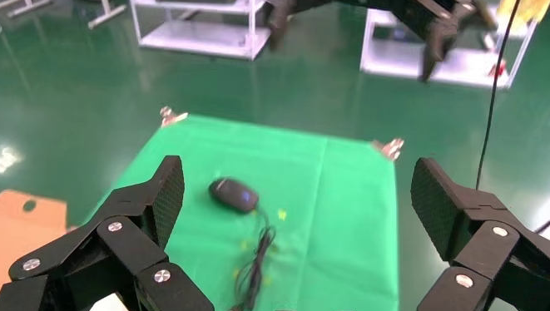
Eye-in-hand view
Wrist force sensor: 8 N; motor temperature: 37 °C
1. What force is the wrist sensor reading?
The wrist force sensor reads 8 N.
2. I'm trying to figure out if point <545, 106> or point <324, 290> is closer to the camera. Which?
Point <324, 290>
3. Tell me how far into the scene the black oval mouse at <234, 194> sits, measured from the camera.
~0.66 m
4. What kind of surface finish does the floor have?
Smooth and glossy
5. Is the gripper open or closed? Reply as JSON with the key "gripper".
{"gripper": "open"}
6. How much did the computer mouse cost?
The photo can't show what the mouse cost, so I can't tell.
